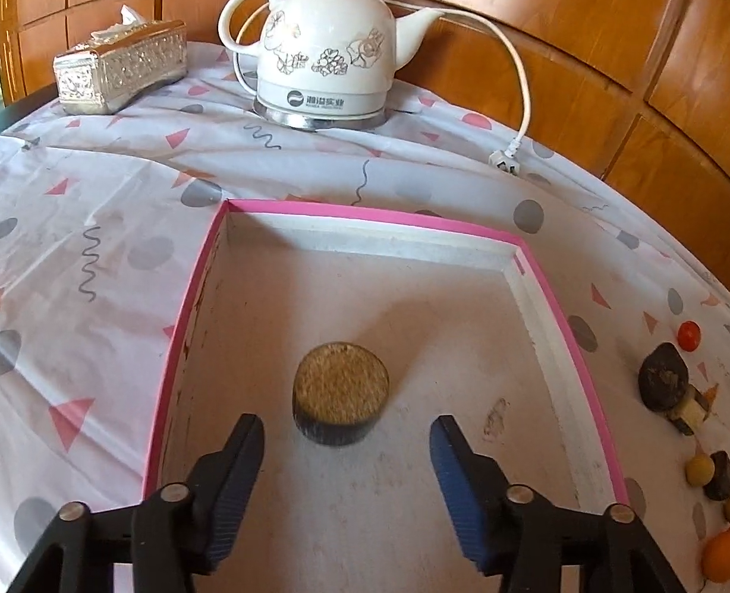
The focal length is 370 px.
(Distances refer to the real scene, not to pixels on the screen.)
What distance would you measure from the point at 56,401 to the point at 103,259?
0.319 ft

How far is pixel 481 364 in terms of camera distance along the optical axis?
0.18 metres

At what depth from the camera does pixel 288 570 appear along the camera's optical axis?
3.98 inches

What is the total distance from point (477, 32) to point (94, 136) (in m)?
0.45

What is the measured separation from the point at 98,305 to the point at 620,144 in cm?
56.0

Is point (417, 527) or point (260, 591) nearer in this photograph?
point (260, 591)

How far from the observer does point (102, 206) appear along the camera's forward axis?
0.696 ft

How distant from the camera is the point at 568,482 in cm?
14.5

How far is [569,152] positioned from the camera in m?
0.40

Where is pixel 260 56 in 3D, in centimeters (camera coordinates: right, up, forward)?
(-10.5, 25.5, 31.1)

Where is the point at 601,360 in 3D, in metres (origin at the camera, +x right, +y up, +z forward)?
(0.166, -0.041, 0.213)

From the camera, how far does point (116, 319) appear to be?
0.515 ft

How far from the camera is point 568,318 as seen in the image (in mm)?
229

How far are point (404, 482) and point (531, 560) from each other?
90 mm

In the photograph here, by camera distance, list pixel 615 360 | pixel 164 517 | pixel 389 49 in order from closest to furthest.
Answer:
pixel 164 517, pixel 615 360, pixel 389 49

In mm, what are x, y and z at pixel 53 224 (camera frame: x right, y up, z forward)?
(-228, 59, 193)

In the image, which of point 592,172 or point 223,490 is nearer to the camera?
point 223,490

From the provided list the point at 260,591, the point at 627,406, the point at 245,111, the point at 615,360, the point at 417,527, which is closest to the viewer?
the point at 260,591

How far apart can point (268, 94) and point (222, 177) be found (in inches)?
5.83

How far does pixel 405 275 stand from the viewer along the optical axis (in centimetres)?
21.4

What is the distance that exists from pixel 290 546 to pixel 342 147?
0.29m

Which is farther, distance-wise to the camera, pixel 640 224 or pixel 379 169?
pixel 640 224

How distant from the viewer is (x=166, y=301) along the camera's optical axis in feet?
0.57
